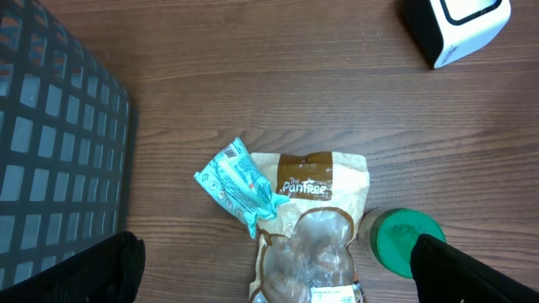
The vertical component of the snack pouch seen at [306, 270]'s offset from the gripper axis, in the wrist image, is 18.5 cm down.
To line the gripper up with the ribbed green lid seen at [401, 223], it needs to move 12.9 cm to the right.
In the pointing direction, the distance still to close between the jaws and the snack pouch seen at [306, 270] is 14.8 cm.
The lateral move that lines the hand up with the mint-green packet seen at [231, 178] is 4.8 cm to the left.
For the fingertips to be even with the ribbed green lid seen at [401, 223], the arm must advance 13.8 cm.
To reach the snack pouch seen at [306, 270], the hand has to go right.
